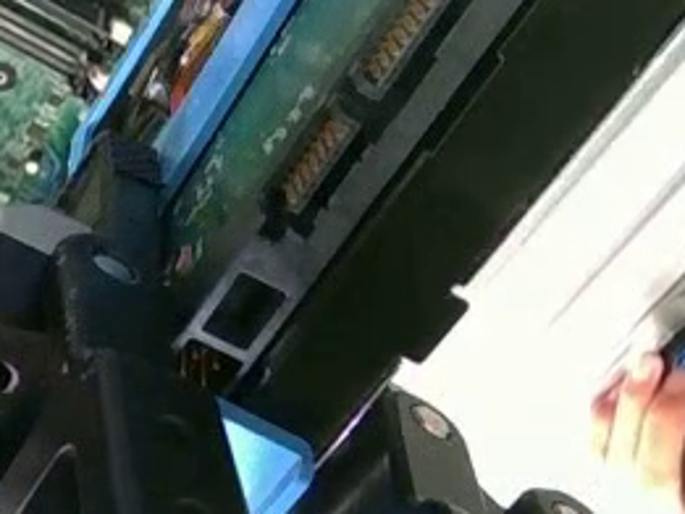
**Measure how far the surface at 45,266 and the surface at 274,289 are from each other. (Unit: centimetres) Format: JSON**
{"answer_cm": 2.7}

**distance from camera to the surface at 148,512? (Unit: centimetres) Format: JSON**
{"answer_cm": 7.6}

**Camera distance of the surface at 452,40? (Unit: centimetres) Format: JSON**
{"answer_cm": 11.0}

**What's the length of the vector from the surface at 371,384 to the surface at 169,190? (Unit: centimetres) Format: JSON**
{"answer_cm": 4.2}

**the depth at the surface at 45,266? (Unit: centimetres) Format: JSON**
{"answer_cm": 11.8}

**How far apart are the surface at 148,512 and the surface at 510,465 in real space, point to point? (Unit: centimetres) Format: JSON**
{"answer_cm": 49.8}

